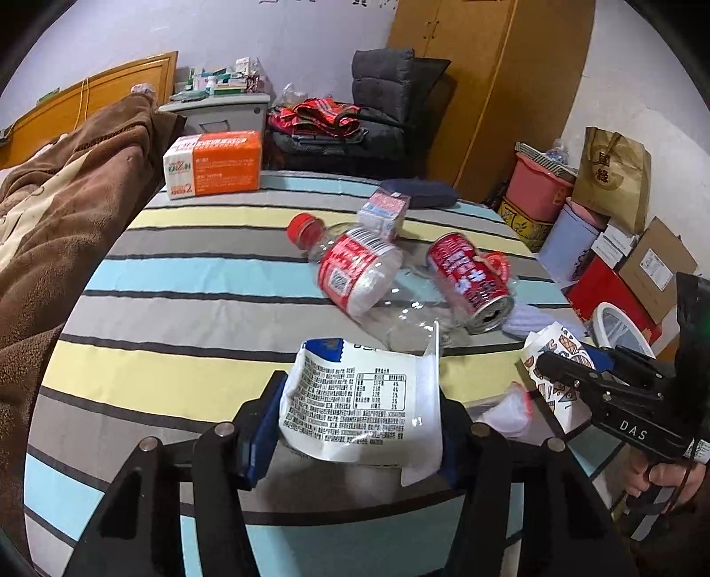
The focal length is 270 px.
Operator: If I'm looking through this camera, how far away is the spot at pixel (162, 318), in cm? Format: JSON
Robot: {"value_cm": 16.7}
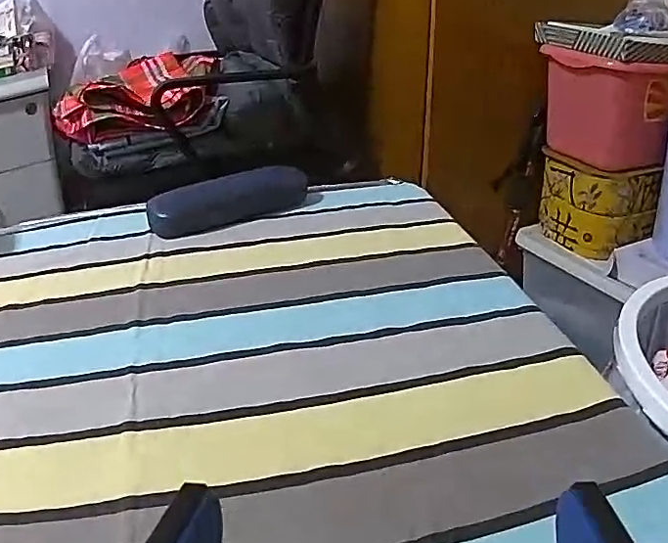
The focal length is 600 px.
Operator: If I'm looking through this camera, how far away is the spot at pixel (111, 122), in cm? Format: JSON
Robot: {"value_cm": 92.1}
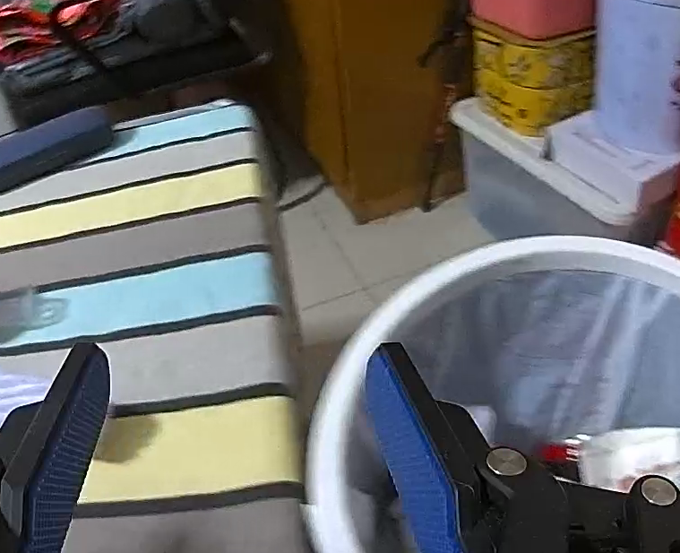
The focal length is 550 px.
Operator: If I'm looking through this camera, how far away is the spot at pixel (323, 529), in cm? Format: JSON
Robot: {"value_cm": 18.4}
